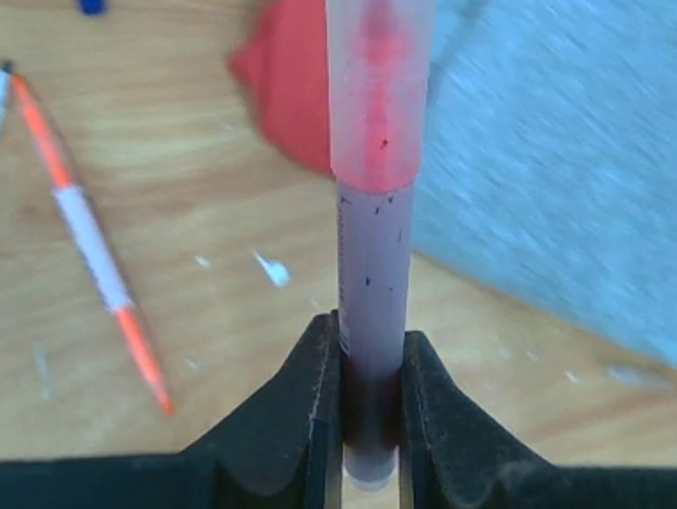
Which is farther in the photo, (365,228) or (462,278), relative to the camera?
(462,278)

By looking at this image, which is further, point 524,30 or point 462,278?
point 462,278

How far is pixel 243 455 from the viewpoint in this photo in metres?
0.081

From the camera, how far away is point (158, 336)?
26.9cm

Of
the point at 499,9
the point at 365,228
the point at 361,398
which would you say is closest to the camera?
the point at 365,228

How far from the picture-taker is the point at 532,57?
262 mm

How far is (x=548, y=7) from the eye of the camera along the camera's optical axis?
26.3 cm

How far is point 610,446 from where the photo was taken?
1.009 ft

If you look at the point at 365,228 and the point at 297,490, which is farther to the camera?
the point at 365,228

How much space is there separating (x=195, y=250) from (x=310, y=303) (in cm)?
5.0

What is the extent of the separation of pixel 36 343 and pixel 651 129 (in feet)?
0.825

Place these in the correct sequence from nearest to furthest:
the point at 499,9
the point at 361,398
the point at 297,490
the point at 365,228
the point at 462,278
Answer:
the point at 297,490
the point at 365,228
the point at 361,398
the point at 499,9
the point at 462,278

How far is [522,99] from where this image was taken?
0.857 feet

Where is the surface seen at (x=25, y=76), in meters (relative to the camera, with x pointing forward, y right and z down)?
(0.261, -0.116, -0.066)

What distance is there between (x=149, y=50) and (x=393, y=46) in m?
0.217

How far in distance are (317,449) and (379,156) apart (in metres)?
0.037

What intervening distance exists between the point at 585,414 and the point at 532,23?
0.561 ft

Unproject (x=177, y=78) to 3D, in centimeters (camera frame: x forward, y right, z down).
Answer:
(27.2, -6.2, -6.9)

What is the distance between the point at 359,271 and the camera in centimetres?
10.0

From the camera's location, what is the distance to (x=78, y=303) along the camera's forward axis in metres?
0.264

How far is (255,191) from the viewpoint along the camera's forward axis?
0.278 metres

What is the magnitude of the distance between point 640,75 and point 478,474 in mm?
242

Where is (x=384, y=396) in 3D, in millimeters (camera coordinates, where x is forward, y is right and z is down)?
(116, 8, 24)
